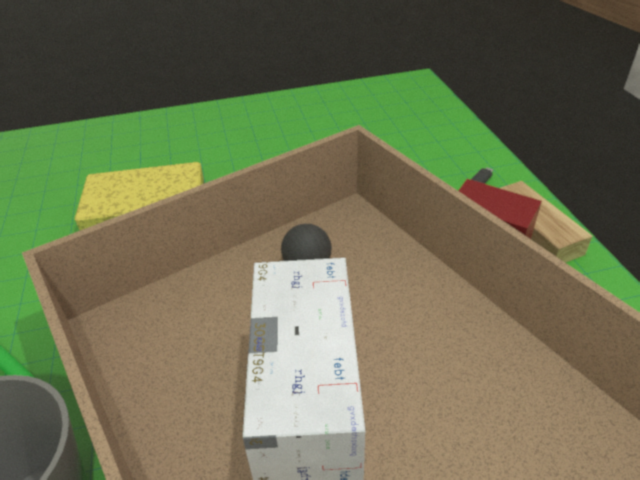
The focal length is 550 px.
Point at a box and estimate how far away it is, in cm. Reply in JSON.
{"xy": [303, 375], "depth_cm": 30.1}
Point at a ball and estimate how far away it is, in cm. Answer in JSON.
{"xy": [306, 243], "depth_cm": 43.8}
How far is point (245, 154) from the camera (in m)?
0.62
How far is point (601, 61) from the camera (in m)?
2.82
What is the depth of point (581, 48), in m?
2.95
